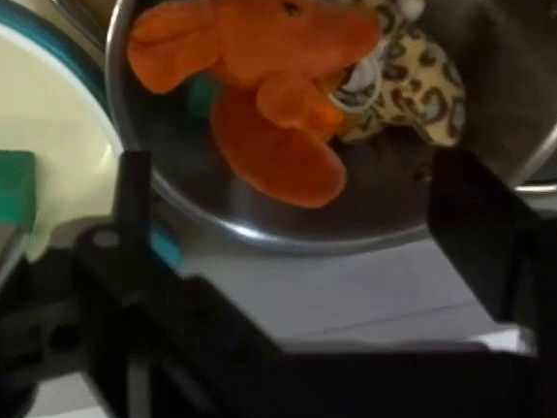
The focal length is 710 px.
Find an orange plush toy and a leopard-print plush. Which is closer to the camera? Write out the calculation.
Orange plush toy: pixel (272, 40), depth ≈ 19.1 cm
Leopard-print plush: pixel (418, 103), depth ≈ 22.0 cm
Compare the depths: 19.1 < 22.0
Answer: orange plush toy
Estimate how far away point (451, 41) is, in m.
0.224
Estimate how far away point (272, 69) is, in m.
0.192
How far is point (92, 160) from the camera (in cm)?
25.2
